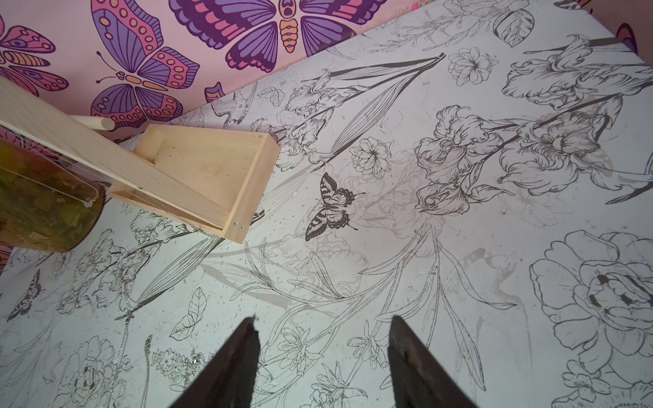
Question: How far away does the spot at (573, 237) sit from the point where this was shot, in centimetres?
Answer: About 21 cm

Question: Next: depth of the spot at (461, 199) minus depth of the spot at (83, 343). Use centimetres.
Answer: About -10 cm

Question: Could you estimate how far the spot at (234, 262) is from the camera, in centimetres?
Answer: About 32 cm

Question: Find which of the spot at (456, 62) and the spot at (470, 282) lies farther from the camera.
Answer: The spot at (456, 62)

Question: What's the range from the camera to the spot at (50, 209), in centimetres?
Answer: About 42 cm

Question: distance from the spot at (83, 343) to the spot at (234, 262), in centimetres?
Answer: About 28 cm

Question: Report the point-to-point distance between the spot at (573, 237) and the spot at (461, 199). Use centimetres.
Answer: About 9 cm

